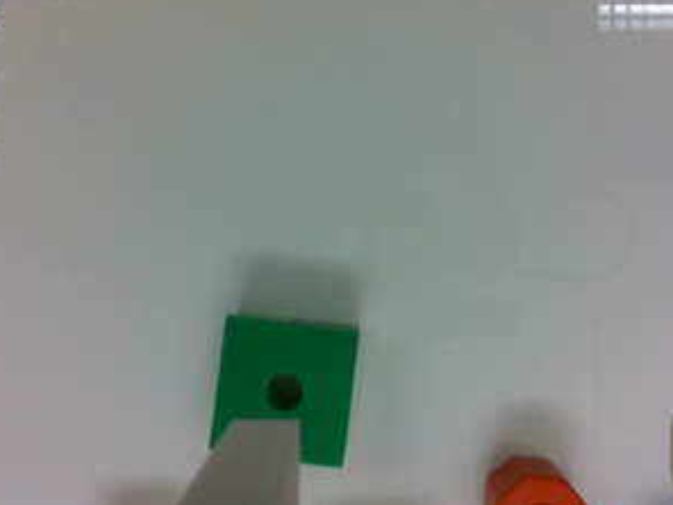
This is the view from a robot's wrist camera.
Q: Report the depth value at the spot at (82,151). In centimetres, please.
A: 34.2
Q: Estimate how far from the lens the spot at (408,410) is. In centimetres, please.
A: 33.3
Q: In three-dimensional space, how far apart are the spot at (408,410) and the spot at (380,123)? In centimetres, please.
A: 13.8
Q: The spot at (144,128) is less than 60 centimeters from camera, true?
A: Yes.
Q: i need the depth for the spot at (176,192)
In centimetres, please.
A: 33.9
